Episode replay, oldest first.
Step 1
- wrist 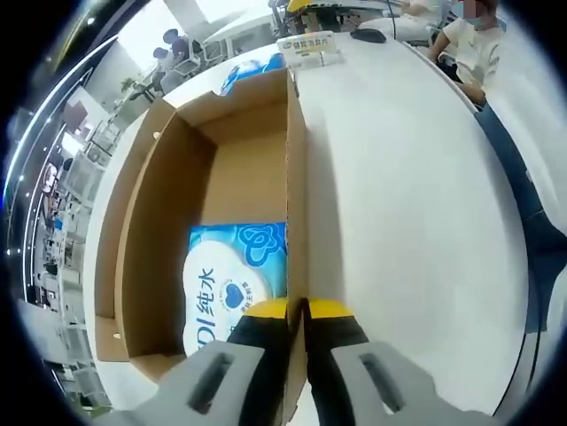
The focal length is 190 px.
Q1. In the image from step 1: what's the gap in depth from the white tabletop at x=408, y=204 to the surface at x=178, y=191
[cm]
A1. Just about 3.0 centimetres.

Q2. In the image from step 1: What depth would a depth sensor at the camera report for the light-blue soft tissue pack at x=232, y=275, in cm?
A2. 11.6 centimetres, roughly.

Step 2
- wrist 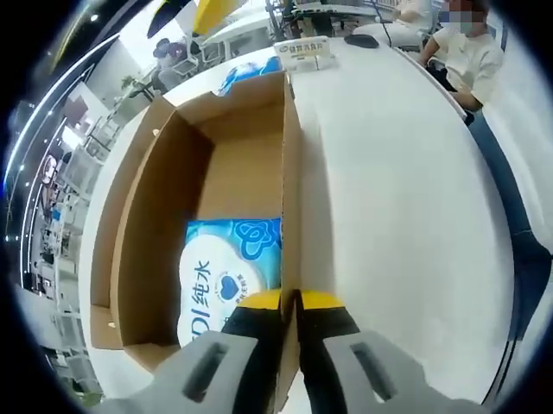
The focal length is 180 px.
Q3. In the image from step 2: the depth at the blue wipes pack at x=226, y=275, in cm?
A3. That's 11.5 centimetres.

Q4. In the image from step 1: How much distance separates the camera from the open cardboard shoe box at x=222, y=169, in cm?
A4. Roughly 23.4 centimetres.

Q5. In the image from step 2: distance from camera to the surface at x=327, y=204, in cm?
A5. Maybe 18.1 centimetres.

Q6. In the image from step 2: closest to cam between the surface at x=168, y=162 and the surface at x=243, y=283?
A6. That would be the surface at x=243, y=283.

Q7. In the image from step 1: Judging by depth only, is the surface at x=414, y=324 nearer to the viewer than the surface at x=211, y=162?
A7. yes

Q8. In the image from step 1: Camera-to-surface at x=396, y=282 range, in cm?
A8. Approximately 14.0 centimetres.

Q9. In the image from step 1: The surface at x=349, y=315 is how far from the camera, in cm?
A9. It's 7.9 centimetres away.

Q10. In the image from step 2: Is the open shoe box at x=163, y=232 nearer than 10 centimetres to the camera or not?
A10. no

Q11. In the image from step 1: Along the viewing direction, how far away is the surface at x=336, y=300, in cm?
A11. 15.0 centimetres from the camera.

